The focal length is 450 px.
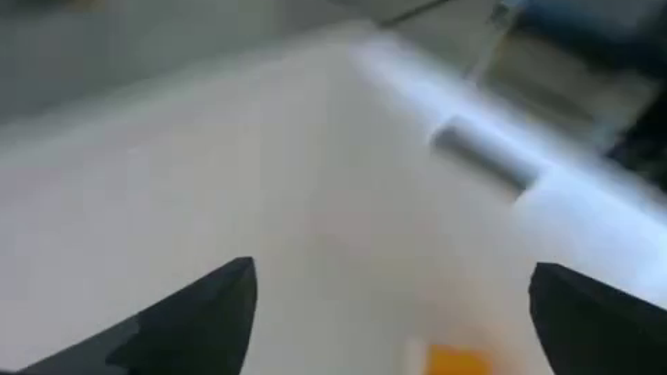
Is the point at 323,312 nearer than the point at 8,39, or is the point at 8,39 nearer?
the point at 323,312

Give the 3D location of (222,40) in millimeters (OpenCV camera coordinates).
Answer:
(-633, -839, 2612)

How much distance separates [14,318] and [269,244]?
0.738 feet

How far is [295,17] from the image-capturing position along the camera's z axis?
3.003 metres

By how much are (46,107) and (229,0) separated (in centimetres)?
147.2

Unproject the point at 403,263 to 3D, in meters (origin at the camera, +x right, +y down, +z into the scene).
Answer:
(0.071, 0.077, 0.449)

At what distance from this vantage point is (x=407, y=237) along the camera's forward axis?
430mm

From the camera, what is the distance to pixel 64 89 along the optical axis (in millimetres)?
2095

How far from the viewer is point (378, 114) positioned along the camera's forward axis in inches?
15.09

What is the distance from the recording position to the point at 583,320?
8.2 cm

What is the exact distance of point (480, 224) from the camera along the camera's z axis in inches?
14.85

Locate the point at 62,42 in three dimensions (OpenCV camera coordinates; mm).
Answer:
(-1379, -742, 2354)

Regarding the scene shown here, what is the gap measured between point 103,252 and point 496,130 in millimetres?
287

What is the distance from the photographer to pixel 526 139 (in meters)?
0.320

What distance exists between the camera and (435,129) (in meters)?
0.358

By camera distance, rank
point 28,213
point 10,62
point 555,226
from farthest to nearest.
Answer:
point 10,62, point 555,226, point 28,213

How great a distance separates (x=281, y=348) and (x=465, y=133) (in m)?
0.238

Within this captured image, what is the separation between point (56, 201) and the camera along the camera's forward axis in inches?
10.14

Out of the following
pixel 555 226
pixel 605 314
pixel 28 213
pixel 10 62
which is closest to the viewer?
pixel 605 314

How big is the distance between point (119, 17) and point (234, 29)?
64.2cm

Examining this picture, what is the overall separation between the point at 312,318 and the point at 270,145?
16.4 cm

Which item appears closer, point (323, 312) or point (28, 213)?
point (28, 213)

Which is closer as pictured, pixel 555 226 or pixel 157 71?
pixel 555 226
